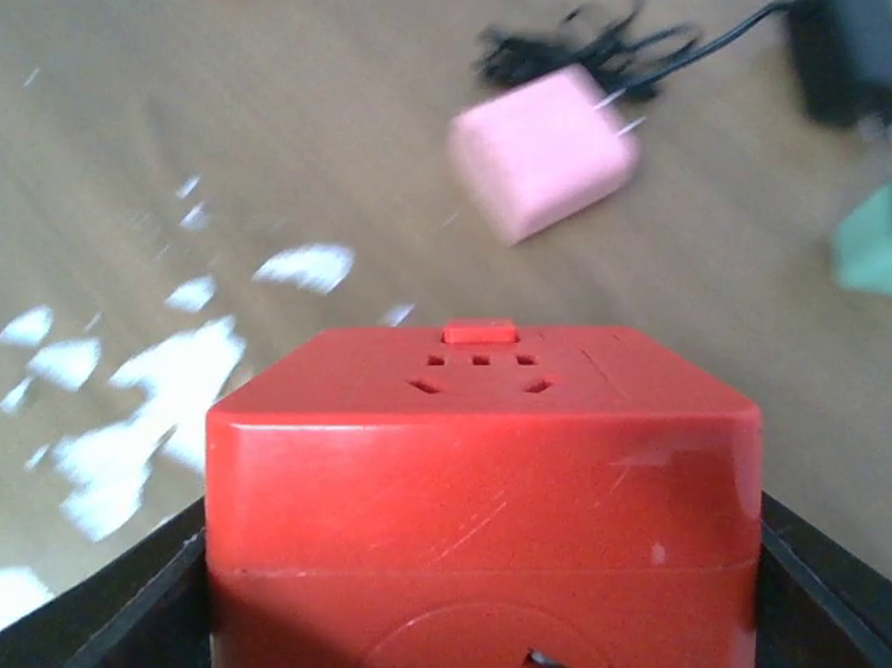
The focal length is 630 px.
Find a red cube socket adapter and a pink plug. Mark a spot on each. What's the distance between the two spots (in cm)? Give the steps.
Red cube socket adapter: pixel (476, 495), depth ~ 6.3 cm
Pink plug: pixel (545, 151), depth ~ 19.0 cm
Gap across the image ~ 6.5 cm
Depth gap = 19.0 - 6.3 = 12.7 cm
Distance = sqrt(gap across the image**2 + depth gap**2) = sqrt(6.5**2 + 12.7**2) = 14.3 cm
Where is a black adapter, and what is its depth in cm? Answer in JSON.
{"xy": [857, 68], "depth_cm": 21.0}
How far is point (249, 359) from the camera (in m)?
0.185
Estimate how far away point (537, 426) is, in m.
0.063
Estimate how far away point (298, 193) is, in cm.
20.7
